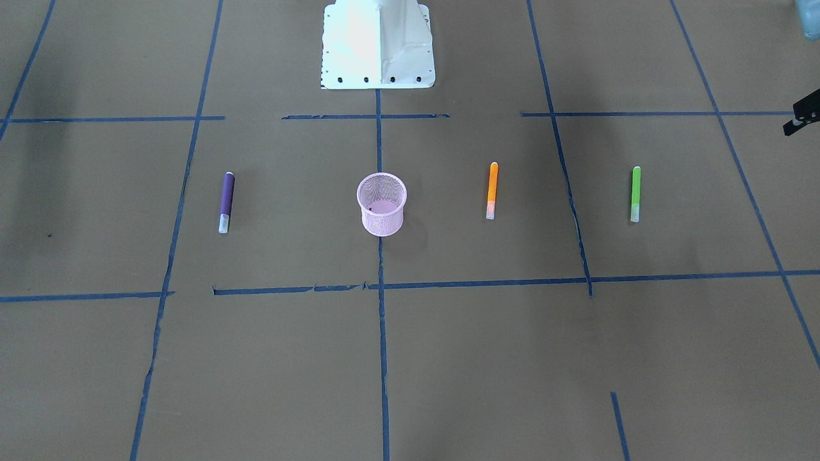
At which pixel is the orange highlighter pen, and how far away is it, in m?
(492, 191), 0.921 m
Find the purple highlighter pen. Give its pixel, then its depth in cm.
(229, 184), 90.1 cm
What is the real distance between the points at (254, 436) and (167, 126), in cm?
67.7
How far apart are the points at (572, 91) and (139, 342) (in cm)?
105.1
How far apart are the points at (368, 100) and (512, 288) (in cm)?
53.2
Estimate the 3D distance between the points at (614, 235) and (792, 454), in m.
0.46
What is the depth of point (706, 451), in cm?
74.4
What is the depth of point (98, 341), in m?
0.77
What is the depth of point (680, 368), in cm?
79.9
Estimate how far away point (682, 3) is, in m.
1.20
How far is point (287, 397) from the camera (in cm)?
74.9
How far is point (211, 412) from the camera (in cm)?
73.2
